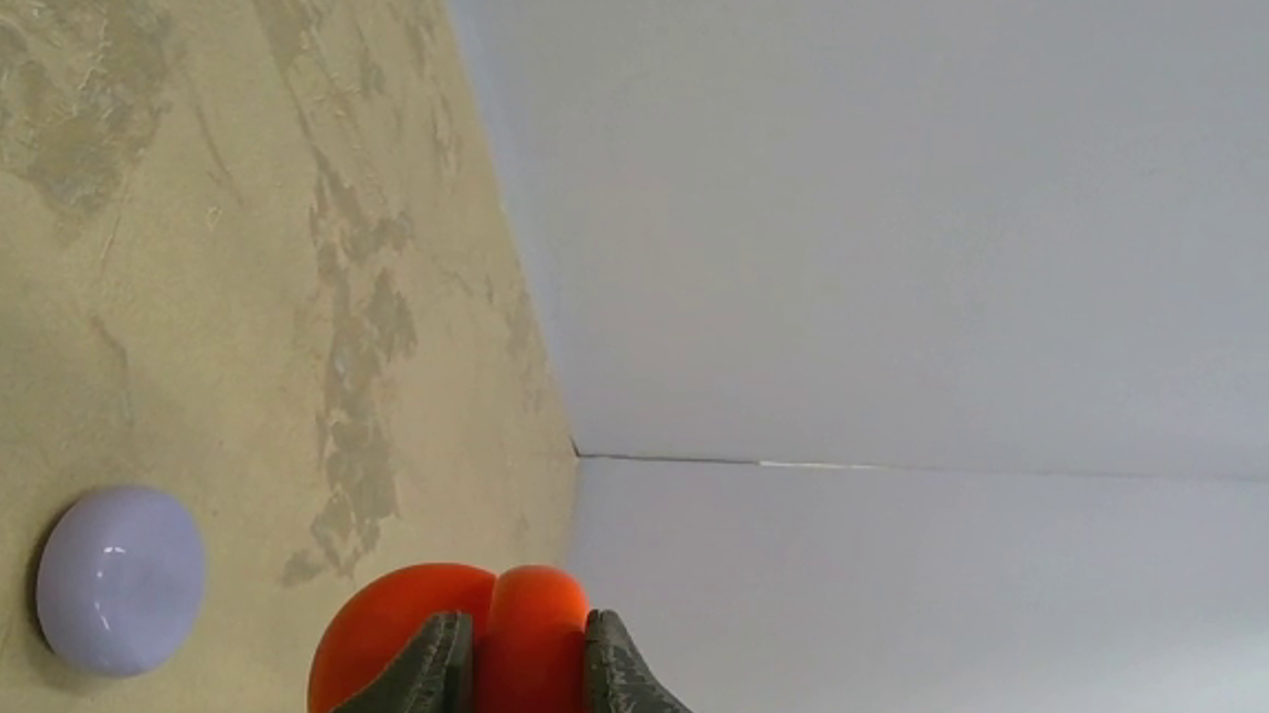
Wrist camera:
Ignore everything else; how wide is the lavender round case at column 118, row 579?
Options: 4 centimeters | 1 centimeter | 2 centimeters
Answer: 4 centimeters
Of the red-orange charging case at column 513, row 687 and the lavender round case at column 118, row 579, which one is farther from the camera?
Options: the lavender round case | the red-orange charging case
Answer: the lavender round case
